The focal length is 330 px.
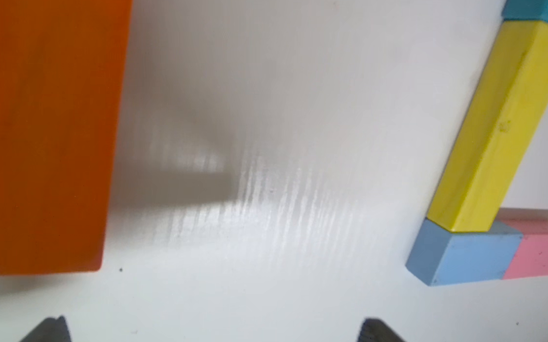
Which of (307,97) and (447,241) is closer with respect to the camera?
(307,97)

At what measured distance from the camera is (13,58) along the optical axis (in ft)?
0.208

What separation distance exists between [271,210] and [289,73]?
5.0 cm

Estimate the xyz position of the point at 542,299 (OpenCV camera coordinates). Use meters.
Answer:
(0.194, 0.088, 0.289)

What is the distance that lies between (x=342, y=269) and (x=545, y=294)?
0.679ft

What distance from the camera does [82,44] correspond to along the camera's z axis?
0.228 ft

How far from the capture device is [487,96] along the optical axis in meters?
0.160

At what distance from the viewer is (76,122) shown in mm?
75

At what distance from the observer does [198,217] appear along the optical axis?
0.385ft

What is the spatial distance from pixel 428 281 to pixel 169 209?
137 mm

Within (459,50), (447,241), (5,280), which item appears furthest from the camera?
(447,241)

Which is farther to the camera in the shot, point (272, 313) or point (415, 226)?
point (415, 226)

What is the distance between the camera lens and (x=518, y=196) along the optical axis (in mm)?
217

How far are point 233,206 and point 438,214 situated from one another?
0.108 m

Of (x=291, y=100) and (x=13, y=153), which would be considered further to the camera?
(x=291, y=100)

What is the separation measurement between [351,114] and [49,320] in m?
0.120

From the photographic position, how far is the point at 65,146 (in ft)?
0.248

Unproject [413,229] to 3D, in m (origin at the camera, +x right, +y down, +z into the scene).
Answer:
(0.067, 0.027, 0.182)

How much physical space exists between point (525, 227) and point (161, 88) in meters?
0.216

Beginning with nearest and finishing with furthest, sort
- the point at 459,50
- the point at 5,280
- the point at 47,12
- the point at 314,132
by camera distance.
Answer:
the point at 47,12, the point at 5,280, the point at 314,132, the point at 459,50

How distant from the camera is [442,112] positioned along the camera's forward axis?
0.159 m

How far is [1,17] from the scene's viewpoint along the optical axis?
6.0cm

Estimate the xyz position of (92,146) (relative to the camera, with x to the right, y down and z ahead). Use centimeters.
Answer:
(-4.8, -0.6, 7.9)
